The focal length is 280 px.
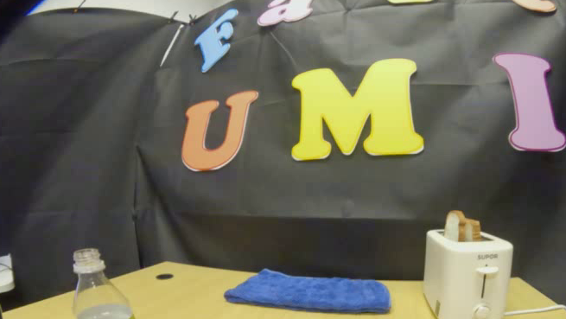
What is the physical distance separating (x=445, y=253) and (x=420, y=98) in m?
0.455

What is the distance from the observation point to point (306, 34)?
878mm

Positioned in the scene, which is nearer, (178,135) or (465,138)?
(465,138)

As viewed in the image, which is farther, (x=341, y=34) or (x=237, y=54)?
(x=237, y=54)

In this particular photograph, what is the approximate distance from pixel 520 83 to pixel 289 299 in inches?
30.58

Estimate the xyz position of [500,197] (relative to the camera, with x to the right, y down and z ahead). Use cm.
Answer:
(48.6, 7.0, 47.7)

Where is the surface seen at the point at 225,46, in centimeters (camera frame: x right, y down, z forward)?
(-27.1, -55.8, 107.7)

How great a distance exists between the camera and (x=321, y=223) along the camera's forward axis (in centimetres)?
68.3

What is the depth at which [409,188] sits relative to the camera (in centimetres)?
59.6

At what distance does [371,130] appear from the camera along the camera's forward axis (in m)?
0.681

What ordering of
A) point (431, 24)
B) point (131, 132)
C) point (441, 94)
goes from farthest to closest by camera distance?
point (131, 132)
point (431, 24)
point (441, 94)

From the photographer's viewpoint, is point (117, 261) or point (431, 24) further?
point (117, 261)

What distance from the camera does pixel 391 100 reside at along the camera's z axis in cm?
66.6

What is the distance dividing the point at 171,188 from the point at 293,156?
1.667ft

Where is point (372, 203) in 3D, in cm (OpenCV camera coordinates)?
(21.5, 11.8, 63.3)

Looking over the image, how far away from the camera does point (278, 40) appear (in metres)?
0.930

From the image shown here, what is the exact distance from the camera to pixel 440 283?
0.358 metres

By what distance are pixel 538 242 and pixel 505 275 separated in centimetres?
28.2

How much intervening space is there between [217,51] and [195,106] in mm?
297

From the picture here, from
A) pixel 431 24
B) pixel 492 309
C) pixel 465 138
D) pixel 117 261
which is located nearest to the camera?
pixel 492 309

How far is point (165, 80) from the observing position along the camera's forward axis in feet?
3.883

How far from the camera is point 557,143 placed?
15.59 inches

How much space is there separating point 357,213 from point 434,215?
0.621 ft
